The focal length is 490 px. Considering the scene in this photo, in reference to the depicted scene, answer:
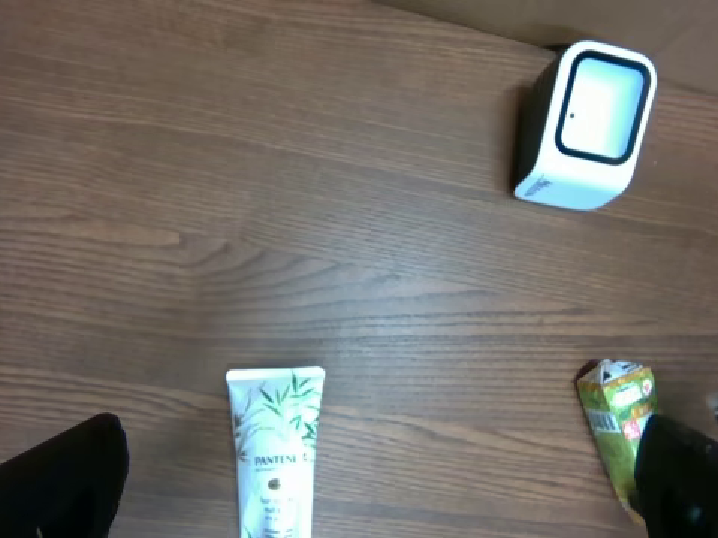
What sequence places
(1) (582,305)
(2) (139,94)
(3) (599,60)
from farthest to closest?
(1) (582,305), (2) (139,94), (3) (599,60)

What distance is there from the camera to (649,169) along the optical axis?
0.484 meters

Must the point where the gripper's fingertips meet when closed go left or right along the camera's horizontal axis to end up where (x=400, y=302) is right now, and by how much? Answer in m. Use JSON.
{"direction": "right", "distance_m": 0.034}

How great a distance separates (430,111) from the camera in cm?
45.4

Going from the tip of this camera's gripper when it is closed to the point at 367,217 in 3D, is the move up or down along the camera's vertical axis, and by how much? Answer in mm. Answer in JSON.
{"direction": "up", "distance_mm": 79}

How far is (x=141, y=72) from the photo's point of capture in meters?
0.417

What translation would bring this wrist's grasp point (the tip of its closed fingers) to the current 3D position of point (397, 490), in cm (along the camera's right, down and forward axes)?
(3.0, 15.0, 30.4)

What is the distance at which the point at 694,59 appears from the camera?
46.4 cm

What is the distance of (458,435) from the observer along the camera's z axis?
0.414 meters

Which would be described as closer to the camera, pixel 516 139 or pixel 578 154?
pixel 578 154

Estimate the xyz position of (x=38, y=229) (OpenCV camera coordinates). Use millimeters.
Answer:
(-251, -31, 386)

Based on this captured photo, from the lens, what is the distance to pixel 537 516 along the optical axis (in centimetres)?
41.4

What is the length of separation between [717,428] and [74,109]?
2.129 feet

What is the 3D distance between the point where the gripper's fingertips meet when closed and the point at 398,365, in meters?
0.325

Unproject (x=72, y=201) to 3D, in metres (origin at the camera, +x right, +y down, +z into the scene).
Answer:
(-0.228, -0.054, 0.393)

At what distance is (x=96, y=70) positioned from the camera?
411 mm

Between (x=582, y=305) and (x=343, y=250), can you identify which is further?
(x=582, y=305)

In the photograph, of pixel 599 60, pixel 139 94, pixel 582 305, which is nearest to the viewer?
pixel 599 60

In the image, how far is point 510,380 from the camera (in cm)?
42.8

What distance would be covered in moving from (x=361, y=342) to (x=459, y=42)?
0.305 m

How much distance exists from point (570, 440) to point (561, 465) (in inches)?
0.94

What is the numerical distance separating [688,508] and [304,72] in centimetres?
43.7

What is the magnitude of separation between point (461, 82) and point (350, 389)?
304mm

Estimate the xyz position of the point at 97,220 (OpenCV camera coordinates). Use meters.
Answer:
(-0.209, -0.039, 0.394)

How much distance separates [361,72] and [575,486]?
422 mm

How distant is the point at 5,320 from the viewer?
0.372m
